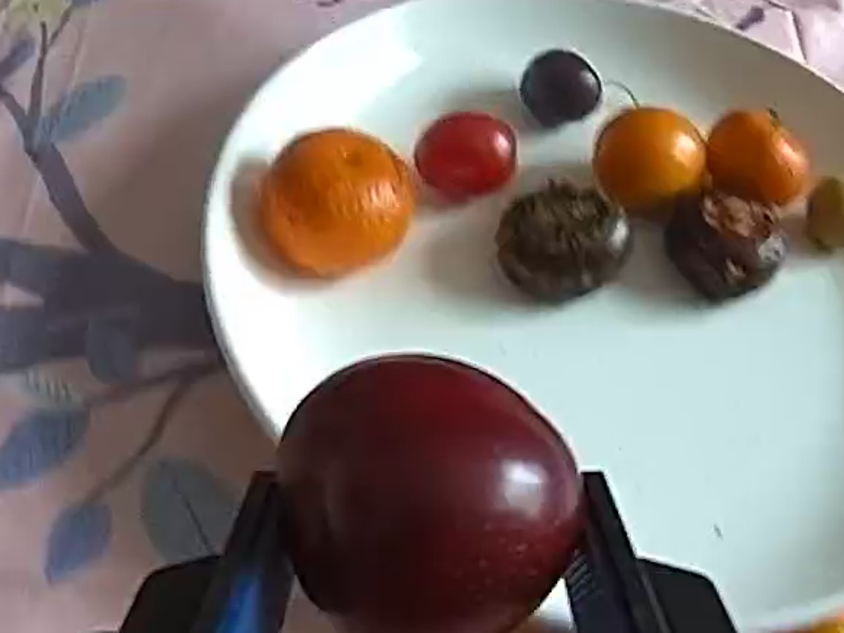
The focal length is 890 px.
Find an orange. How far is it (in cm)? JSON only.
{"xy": [339, 193], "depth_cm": 24.8}
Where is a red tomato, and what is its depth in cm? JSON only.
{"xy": [468, 147], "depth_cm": 28.2}
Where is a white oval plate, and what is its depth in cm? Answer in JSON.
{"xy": [789, 442], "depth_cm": 24.6}
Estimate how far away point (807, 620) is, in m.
0.18
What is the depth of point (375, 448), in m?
0.10
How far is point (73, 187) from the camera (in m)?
0.29
